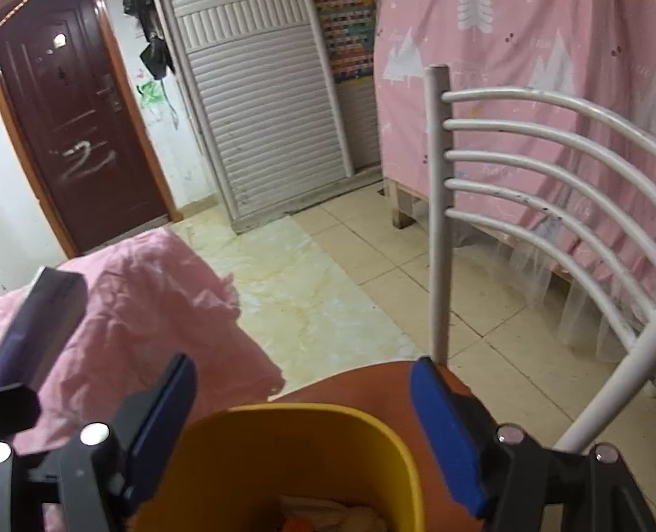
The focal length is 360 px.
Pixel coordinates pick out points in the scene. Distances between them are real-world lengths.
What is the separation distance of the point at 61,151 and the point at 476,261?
8.162 ft

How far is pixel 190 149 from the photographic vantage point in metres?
2.206

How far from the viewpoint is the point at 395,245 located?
160.6 cm

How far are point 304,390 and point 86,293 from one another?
469 millimetres

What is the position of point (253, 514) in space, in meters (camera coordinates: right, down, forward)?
(-0.081, 0.286, 0.341)

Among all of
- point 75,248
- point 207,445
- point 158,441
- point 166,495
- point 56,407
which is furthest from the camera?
point 75,248

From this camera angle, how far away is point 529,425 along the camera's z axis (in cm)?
79.6

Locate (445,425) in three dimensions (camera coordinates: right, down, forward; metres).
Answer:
(0.032, 0.042, 0.086)

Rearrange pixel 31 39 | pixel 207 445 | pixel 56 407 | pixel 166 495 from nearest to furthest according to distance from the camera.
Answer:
1. pixel 56 407
2. pixel 166 495
3. pixel 207 445
4. pixel 31 39

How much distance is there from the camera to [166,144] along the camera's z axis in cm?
211.9

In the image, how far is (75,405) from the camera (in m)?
0.163

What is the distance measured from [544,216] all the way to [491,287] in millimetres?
408

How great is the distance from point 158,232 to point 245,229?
64.62 inches

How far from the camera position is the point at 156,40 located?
136.4cm

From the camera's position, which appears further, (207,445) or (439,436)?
(207,445)

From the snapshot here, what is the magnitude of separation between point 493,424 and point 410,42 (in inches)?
54.45

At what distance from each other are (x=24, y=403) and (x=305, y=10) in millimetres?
2017

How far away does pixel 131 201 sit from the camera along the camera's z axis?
2.204 m

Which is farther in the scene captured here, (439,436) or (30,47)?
(30,47)

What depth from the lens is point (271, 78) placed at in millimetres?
1664

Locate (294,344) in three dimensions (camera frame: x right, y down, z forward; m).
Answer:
(-0.116, 0.273, 1.235)

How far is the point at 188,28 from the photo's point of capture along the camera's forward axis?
1.367m

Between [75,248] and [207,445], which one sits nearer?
[207,445]
